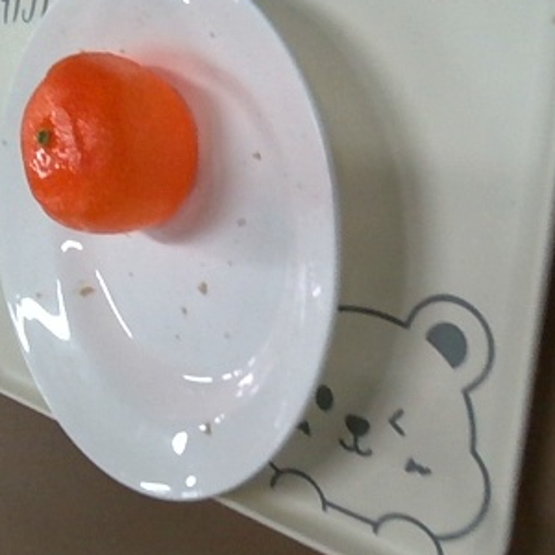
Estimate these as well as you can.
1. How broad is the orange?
It's about 0.071 m across.
